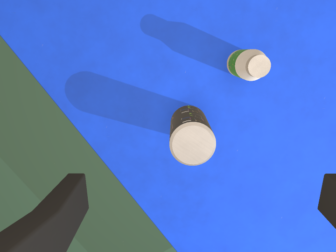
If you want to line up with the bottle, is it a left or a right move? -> Going by the photo, right.
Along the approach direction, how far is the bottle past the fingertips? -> I'd say 10.0in.
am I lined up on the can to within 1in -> no
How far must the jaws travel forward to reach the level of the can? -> That'd be 9.4in.
